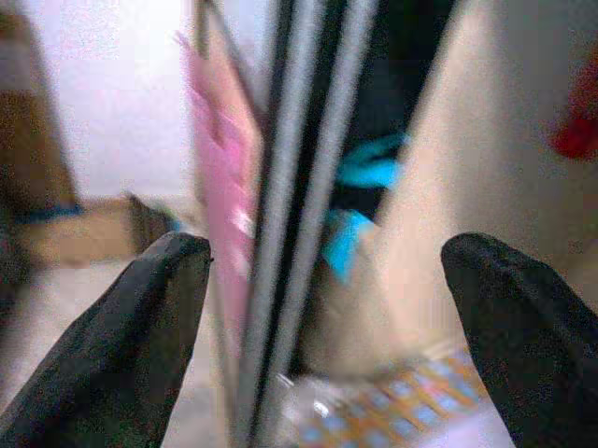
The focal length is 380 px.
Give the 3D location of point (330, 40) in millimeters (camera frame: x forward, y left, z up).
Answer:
(250, -21, 121)

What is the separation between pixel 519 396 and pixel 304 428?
0.634m

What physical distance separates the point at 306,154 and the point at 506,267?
0.246 metres

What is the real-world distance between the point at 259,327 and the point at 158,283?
41.6cm

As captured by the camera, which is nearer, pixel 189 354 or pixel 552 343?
pixel 552 343

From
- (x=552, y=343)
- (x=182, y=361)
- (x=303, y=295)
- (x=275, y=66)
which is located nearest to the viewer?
(x=552, y=343)

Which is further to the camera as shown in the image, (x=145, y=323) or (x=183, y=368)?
(x=183, y=368)

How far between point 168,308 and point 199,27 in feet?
3.367

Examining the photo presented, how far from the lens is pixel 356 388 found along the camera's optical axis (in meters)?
0.683

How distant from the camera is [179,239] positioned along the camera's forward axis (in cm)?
8.8

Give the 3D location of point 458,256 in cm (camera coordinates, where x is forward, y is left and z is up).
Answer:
(9.3, -3.9, -0.8)

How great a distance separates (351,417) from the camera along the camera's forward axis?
2.082 feet

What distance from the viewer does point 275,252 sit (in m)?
0.383

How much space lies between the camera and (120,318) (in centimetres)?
6.1

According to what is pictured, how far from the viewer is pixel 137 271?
0.236ft

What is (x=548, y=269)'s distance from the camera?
7.4 cm

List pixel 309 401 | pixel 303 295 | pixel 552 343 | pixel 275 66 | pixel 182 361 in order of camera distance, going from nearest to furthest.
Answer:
pixel 552 343 → pixel 182 361 → pixel 275 66 → pixel 303 295 → pixel 309 401

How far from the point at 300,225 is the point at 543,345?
0.998ft

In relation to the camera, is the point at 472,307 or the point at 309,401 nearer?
the point at 472,307

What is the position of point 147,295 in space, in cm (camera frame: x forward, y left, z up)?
(6.6, 2.6, -1.3)

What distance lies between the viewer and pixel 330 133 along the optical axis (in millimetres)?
298

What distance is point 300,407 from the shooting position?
0.641 meters

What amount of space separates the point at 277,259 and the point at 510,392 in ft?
1.062
